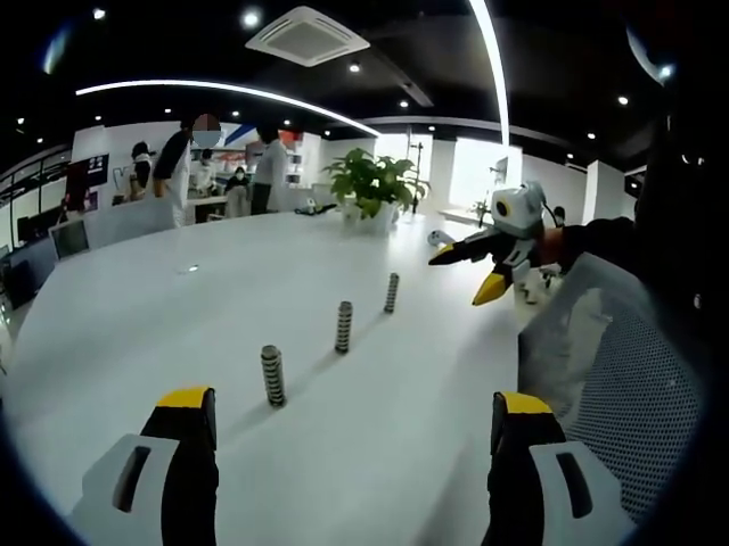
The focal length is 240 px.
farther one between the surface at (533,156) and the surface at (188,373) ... surface at (533,156)
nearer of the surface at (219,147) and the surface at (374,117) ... surface at (219,147)
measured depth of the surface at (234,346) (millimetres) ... 235
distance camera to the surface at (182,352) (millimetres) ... 206
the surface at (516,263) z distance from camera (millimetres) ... 262
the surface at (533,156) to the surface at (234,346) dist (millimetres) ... 5621
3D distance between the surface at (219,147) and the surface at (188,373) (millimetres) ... 5090
